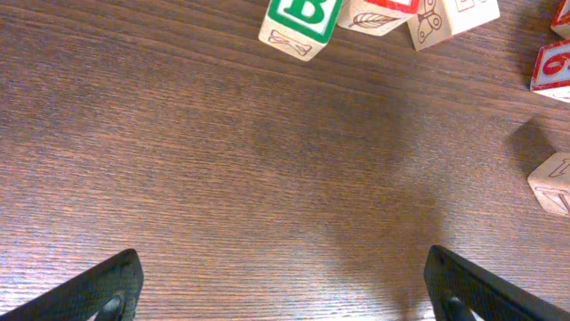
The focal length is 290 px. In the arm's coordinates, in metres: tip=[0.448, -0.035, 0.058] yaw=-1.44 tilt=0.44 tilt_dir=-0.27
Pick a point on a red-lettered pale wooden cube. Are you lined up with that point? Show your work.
Red-lettered pale wooden cube: pixel (550, 75)
Where the gripper would land: (262, 215)
Gap right in the picture ≈ 0.174 m
Gap up in the picture ≈ 0.083 m
Picture right, in the arm's axes = (cos(yaw), sin(yaw)) = (cos(-1.44), sin(-1.44)) = (0.130, -0.991)
Picture up, in the arm's axes = (-sin(yaw), cos(yaw)) = (0.991, 0.130)
Move = gap right * picture right + gap up * picture up = 0.174 * (0.130, -0.991) + 0.083 * (0.991, 0.130) = (0.105, -0.162) m
Goal = tip + move = (0.448, -0.035) + (0.105, -0.162) = (0.553, -0.197) m
Distance to move = sqrt(0.105^2 + (-0.162)^2) = 0.193 m
Lined up (within 0.02 m)? 0.193 >= 0.02, so no
